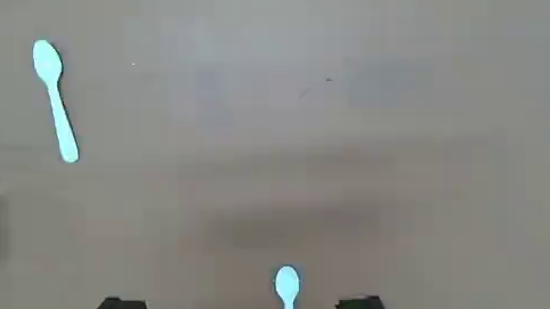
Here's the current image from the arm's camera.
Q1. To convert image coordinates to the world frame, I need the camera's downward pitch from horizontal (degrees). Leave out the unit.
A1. 81

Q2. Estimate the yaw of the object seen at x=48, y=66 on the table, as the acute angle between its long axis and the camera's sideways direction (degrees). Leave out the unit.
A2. 79

